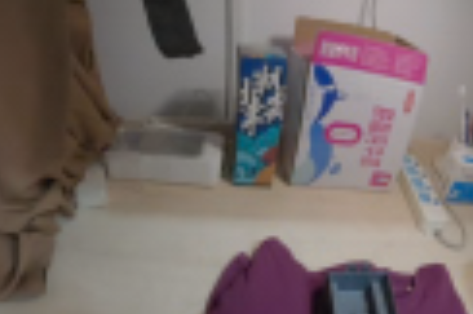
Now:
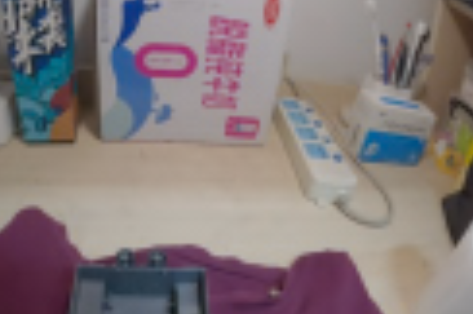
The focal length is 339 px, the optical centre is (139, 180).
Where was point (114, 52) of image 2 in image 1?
[312, 126]
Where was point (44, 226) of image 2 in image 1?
[283, 250]
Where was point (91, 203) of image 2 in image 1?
[298, 233]
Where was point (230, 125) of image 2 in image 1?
[374, 178]
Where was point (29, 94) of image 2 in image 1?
[247, 150]
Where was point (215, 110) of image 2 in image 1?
[366, 167]
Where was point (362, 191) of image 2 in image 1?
[450, 225]
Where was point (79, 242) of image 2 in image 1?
[303, 260]
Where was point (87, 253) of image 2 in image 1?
[310, 267]
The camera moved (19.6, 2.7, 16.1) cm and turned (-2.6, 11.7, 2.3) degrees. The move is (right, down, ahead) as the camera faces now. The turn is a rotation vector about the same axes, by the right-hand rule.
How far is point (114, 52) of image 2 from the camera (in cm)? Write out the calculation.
Same point in image 1: (312, 126)
Lens distortion: too large to triangulate
Estimated depth ≈ 36.6 cm
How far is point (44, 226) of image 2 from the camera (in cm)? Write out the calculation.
Same point in image 1: (283, 250)
Lens distortion: too large to triangulate
Estimated depth ≈ 29.9 cm
